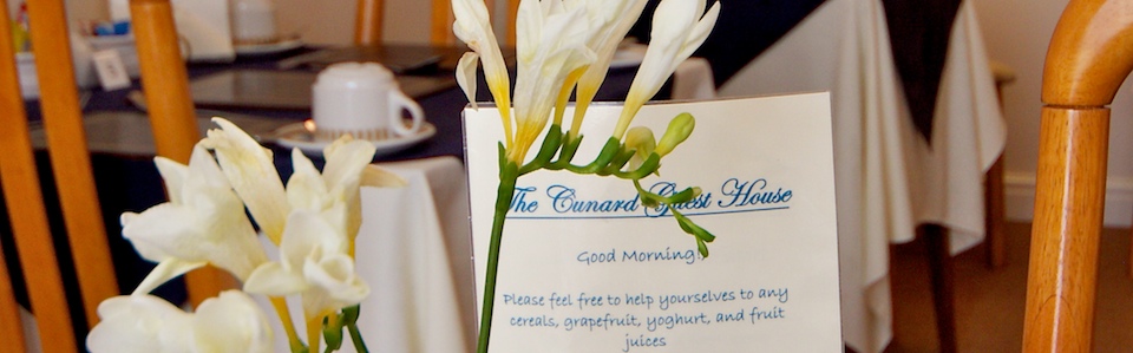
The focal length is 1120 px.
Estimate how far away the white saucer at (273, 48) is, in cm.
176.2
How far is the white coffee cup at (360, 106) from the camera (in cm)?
106.9
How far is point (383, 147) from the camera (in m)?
1.045
